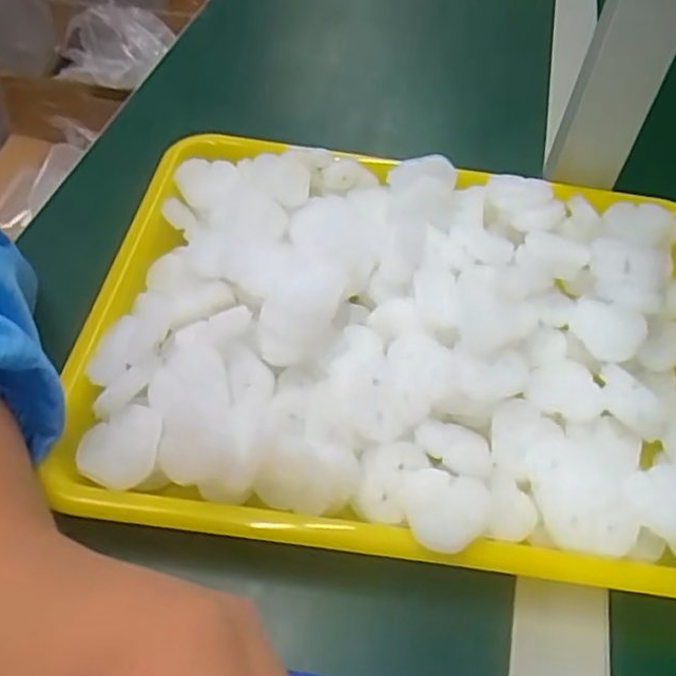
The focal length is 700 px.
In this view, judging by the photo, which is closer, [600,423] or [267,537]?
[267,537]

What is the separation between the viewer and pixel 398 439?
0.31 metres

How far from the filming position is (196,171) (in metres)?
0.41

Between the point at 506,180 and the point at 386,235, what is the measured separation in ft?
0.28

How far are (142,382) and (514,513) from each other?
0.17 m

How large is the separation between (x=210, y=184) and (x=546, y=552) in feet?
0.87

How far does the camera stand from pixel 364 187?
41.4cm

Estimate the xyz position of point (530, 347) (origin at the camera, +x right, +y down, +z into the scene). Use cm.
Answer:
(9.6, 0.4, 34.7)

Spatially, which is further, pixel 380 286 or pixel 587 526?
pixel 380 286

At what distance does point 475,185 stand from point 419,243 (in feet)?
0.28

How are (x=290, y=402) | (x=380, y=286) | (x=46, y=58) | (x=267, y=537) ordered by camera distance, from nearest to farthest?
1. (x=267, y=537)
2. (x=290, y=402)
3. (x=380, y=286)
4. (x=46, y=58)

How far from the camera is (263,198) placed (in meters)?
0.40

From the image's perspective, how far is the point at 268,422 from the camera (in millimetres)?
301

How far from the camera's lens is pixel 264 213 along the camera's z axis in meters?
0.40

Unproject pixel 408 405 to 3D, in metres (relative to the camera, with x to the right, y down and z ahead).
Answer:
(0.031, 0.029, 0.309)

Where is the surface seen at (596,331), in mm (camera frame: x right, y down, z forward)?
(137, -4, 366)

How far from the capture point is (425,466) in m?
0.30

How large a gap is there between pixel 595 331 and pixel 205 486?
0.21 metres

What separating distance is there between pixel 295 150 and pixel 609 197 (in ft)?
0.65

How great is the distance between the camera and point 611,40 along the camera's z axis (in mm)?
394

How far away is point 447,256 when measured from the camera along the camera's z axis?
1.164ft

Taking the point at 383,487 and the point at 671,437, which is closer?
the point at 383,487

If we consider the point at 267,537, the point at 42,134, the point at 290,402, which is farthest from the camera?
the point at 42,134
